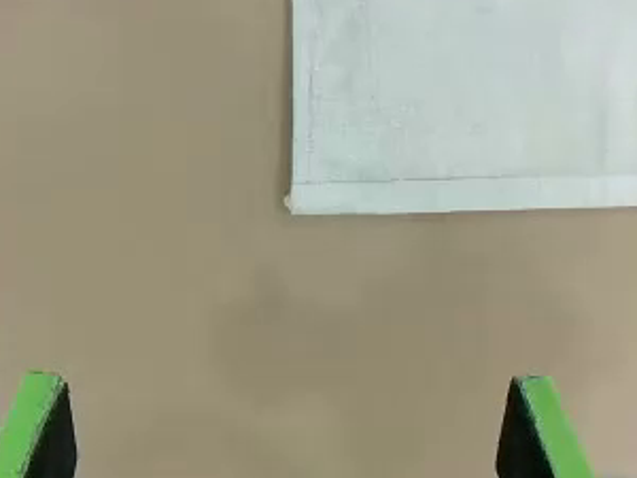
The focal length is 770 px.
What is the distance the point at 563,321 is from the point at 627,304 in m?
0.044

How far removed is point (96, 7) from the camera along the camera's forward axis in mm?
315

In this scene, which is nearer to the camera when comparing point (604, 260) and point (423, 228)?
point (423, 228)

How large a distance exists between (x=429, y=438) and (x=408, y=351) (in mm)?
55

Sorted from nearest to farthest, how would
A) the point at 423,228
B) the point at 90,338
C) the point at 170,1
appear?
the point at 170,1 < the point at 90,338 < the point at 423,228

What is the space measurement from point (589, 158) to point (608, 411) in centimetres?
15.5

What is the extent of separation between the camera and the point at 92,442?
361 millimetres

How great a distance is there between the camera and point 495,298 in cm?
39.4

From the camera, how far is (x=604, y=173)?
39.3 centimetres

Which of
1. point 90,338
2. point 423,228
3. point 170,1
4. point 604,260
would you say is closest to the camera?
point 170,1

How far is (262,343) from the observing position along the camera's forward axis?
0.369 m

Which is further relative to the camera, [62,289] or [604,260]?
[604,260]

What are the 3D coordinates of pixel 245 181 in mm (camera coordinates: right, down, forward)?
(-33, -26, 349)

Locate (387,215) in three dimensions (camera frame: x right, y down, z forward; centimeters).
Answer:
(3.3, -1.1, 36.9)

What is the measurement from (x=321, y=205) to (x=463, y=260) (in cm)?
8.1

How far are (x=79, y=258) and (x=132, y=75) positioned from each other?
86 millimetres

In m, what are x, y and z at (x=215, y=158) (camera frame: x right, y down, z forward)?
(-0.046, -0.036, 0.343)

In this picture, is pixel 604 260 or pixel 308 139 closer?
pixel 308 139

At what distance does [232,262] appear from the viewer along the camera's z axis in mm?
356

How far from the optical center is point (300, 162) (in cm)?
35.1

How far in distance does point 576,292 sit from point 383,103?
0.505 feet

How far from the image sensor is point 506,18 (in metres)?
0.360

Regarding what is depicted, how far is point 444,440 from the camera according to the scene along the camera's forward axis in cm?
40.8
